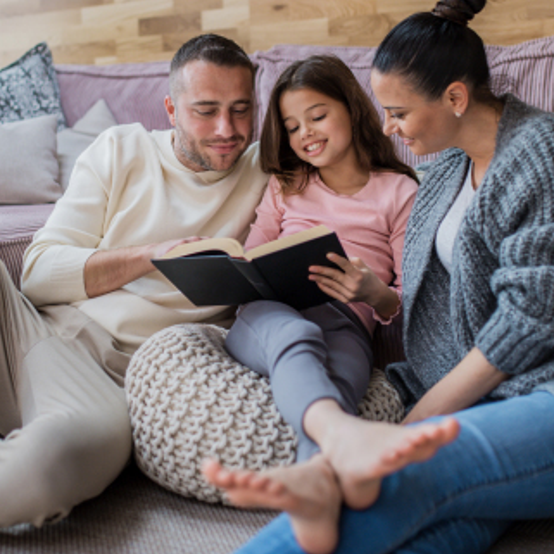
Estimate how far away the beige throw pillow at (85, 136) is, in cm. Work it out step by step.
Edge pixels: (112, 113), (59, 181)
True size ≈ 27.8 cm
Size in pixels = sqrt((112 - 59)^2 + (181 - 113)^2) = 86 px
Focal length ≈ 730 px
Depth = focal length * true size / size in pixels = 730 * 27.8 / 86 = 236.0 cm
